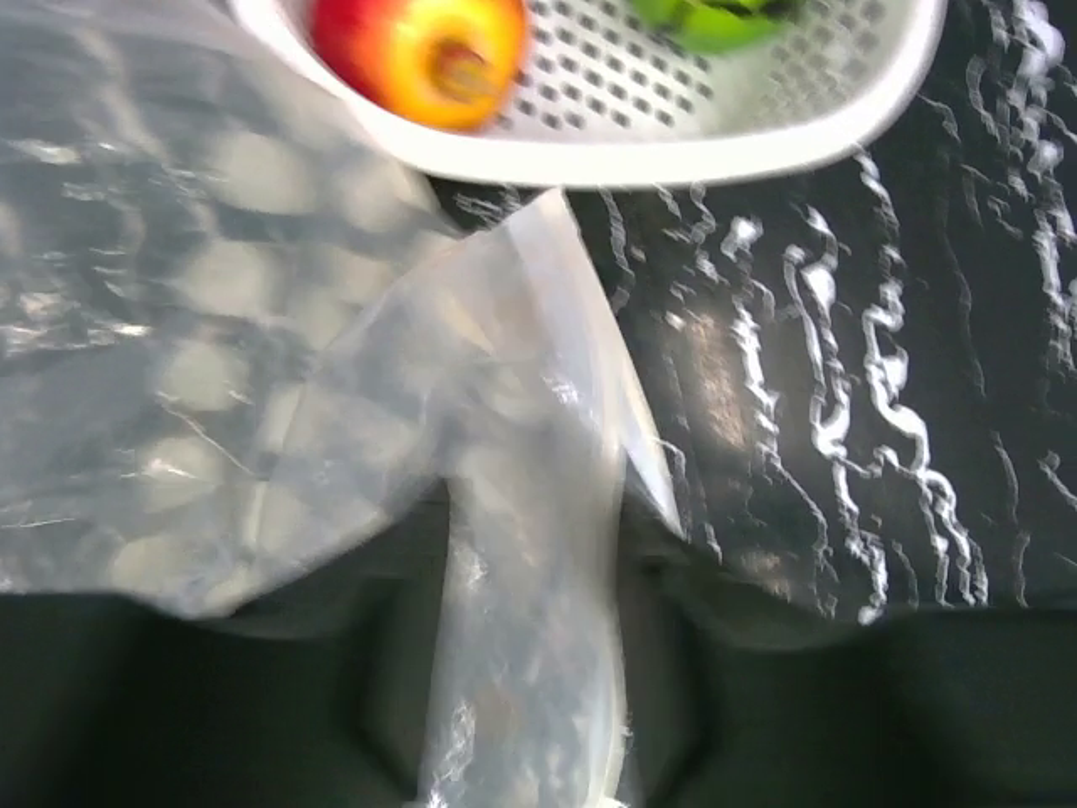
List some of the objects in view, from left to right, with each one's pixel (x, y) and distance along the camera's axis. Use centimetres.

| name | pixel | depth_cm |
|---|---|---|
| red yellow apple | [443, 64] | 20.8 |
| white plastic basket | [599, 100] | 28.7 |

